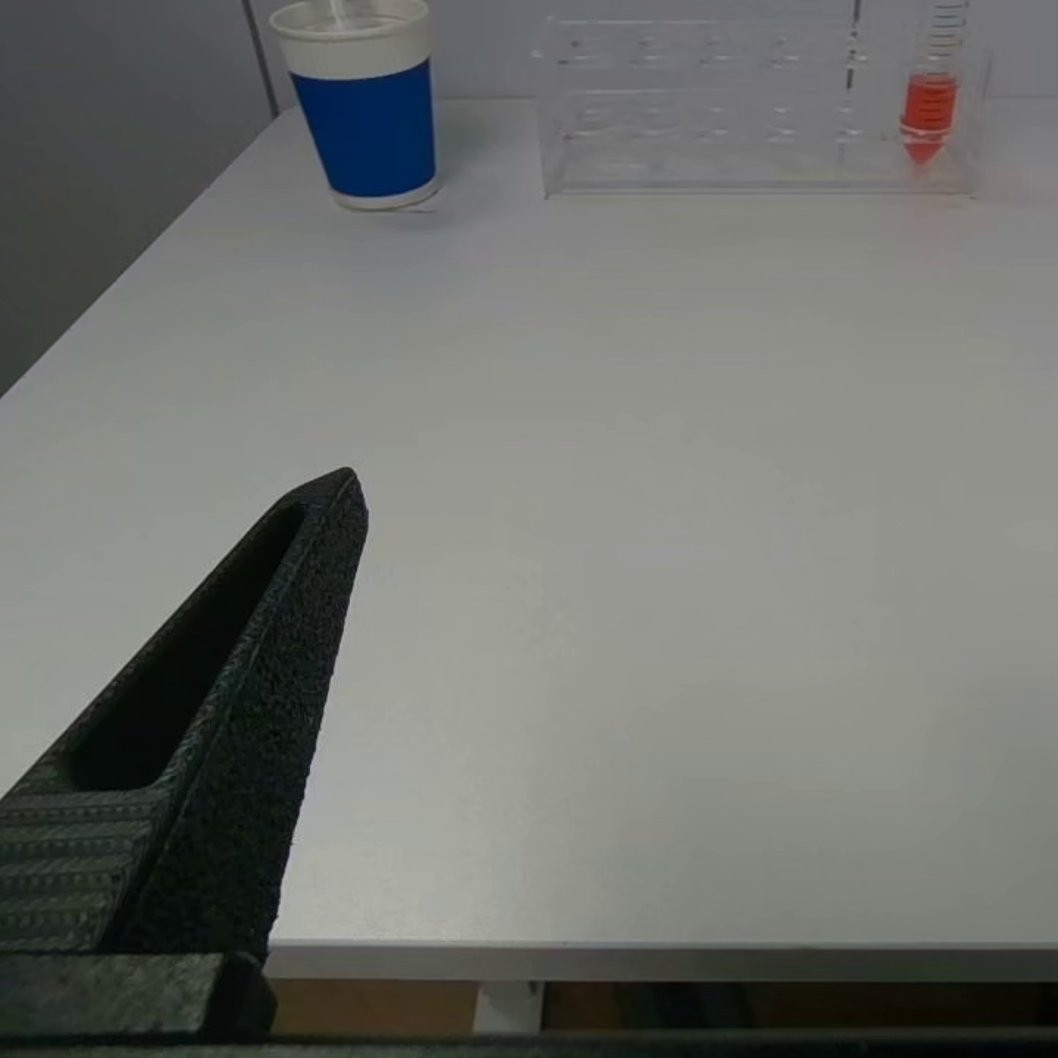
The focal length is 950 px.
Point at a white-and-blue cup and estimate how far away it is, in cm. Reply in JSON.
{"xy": [357, 49], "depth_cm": 45.5}
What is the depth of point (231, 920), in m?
0.08
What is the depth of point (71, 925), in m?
0.06
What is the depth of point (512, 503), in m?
0.32
